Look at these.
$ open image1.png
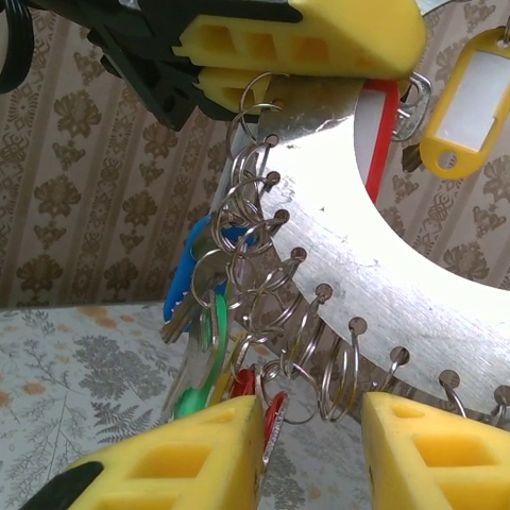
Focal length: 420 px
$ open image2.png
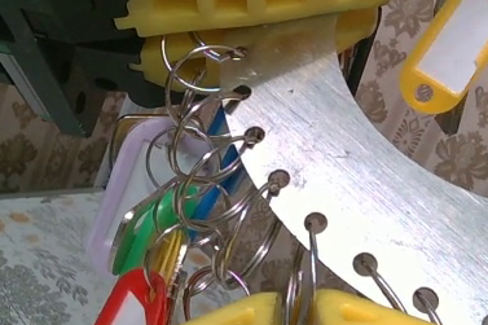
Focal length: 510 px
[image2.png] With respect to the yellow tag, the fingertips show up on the left side of the frame.
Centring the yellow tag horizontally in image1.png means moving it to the left.
